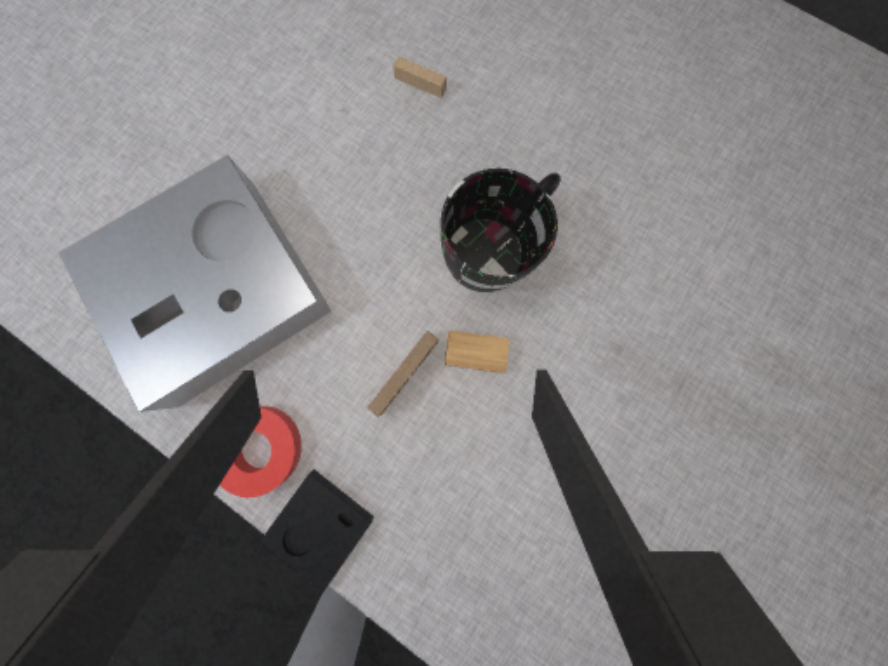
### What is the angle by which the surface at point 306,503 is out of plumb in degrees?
90

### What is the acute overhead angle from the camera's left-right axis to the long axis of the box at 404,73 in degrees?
26

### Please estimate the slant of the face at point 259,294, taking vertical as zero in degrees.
90

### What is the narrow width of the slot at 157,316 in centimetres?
1.8

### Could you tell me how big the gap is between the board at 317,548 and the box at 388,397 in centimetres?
7.0

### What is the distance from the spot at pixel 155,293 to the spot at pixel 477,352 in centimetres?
26.1

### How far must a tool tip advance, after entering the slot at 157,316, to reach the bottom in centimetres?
2.9

